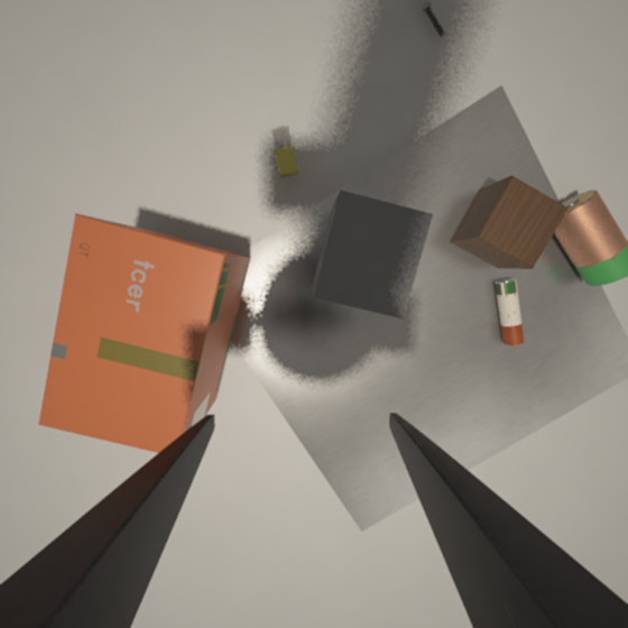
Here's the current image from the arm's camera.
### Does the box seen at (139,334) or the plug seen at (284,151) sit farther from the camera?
The plug

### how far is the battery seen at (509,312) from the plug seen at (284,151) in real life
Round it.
Approximately 8 inches

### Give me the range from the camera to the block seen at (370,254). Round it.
Approximately 8 inches

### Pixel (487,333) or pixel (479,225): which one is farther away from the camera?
Pixel (487,333)

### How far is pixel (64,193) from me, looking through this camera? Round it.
Approximately 10 inches

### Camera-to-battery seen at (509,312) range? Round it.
Approximately 10 inches

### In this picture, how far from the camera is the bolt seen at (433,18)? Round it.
Approximately 9 inches

